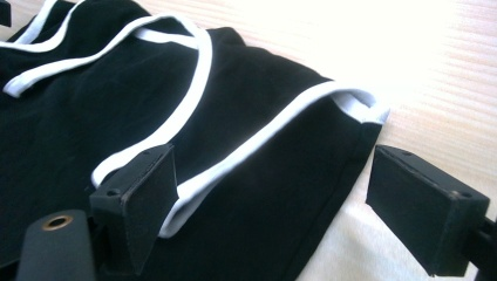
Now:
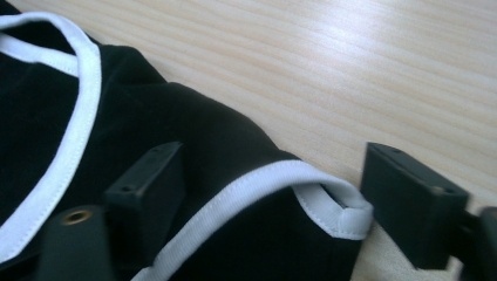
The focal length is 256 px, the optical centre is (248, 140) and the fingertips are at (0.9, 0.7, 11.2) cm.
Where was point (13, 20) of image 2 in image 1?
[152, 19]
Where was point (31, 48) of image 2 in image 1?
[163, 35]
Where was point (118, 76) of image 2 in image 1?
[220, 42]
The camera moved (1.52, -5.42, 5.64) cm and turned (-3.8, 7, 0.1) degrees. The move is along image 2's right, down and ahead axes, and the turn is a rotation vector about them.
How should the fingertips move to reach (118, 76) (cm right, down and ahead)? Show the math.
In image 1: (220, 42)
Lens distortion: small
With the camera's turn undone = (220, 42) rotated by (3.8, -7, -0.1) degrees = (186, 20)
Shift in x = 186 - 118 = 68 px
Pixels from centre = 186 - 248 = -62 px
Depth = (focal length * move right - pixels from centre * move ahead) / shift = (256 * 1.52 - (-62) * 5.64) / 68 = (389.12 - (-349.68)) / 68 = 738.8 / 68 = 10.9 cm
Right of the camera = (x - centre x) * depth / focal length = (118 - 248) * 10.9 / 256 = -5.5 cm
Down from the camera = (y - centre y) * depth / focal length = (76 - 140) * 10.9 / 256 = -2.7 cm
From the fingertips = (right, down, depth) - fingertips = (-5.5, -2.7, 10.9) - (0.9, 0.7, 11.2) = (-6.4, -3.4, -0.3) cm
Would the fingertips close on that exact spot? no
